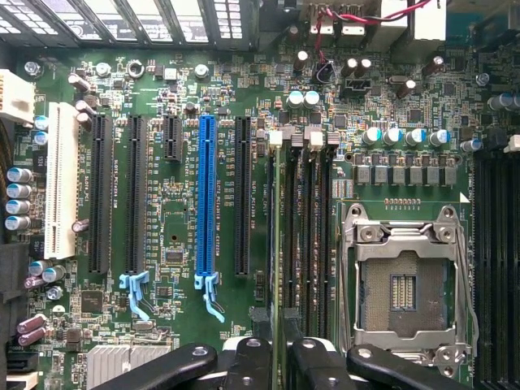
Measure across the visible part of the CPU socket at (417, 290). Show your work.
Physical size ≈ 7.7 cm
Endpoints: (340, 290), (466, 290)
Size in the image = 466 - 340 = 126 px
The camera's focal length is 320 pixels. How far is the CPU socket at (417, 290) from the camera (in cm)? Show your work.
Depth = focal length · physical size / size in the image = 320 · 7.7 / 126 = 19.6 cm
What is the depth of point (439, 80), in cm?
19.4
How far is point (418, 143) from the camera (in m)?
0.186
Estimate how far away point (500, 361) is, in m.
0.186
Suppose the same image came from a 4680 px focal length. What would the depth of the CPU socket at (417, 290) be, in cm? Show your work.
Depth = focal length · physical size / size in the image = 4680 · 7.7 / 126 = 286.0 cm
